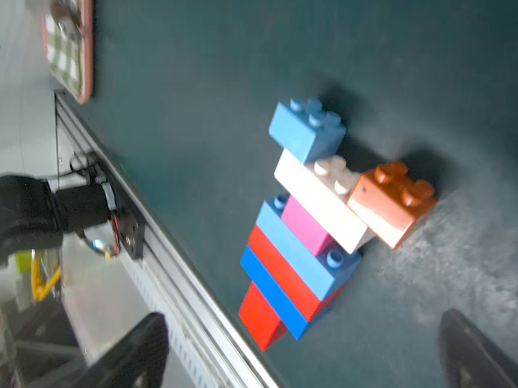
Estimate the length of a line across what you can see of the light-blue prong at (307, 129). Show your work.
Actual size ≈ 4.6 cm
Opposite edges: (276, 107), (337, 151)
Size in the image = √((337 − 276)² + (151 − 107)²) = 75 px
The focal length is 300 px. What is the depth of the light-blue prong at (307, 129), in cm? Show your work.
Depth = focal length × actual size ÷ size in the image = 300 × 4.6 ÷ 75 = 18.4 cm
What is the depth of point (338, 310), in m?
0.21
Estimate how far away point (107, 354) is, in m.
0.08
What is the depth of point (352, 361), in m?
0.21
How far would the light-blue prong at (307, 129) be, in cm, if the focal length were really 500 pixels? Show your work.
Depth = focal length × actual size ÷ size in the image = 500 × 4.6 ÷ 75 = 30.7 cm
